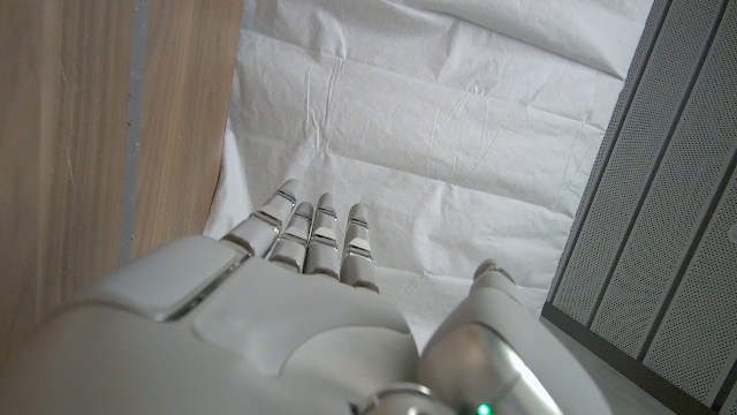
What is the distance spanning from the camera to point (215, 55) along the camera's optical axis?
1.315 feet

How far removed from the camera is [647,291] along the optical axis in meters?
1.00

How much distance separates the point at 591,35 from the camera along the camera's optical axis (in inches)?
22.07

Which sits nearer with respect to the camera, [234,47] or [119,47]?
[119,47]

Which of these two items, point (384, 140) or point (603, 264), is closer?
point (384, 140)

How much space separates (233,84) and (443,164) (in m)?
0.46

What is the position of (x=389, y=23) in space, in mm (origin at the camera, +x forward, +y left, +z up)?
(506, -52, 348)

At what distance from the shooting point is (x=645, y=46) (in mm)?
1155

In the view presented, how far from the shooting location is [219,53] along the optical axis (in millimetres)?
410

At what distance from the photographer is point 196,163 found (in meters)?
0.41

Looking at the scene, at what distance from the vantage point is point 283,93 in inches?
19.74

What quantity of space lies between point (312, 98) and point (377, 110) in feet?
0.44

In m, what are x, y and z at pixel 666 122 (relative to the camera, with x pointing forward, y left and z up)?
(1.046, -1.240, 0.344)

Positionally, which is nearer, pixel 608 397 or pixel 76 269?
pixel 76 269

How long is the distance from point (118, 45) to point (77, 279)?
0.19 metres

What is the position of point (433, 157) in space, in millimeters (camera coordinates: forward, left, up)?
(575, -158, 117)

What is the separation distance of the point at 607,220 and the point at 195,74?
63.04 inches

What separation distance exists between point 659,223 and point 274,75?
1464 millimetres

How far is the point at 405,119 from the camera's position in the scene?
1.798 ft

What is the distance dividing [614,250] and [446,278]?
102.6cm

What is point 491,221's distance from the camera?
0.64 m

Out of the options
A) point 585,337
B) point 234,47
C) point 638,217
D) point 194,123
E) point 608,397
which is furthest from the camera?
point 585,337

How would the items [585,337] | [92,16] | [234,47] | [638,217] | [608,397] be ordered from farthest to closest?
[585,337]
[638,217]
[608,397]
[234,47]
[92,16]
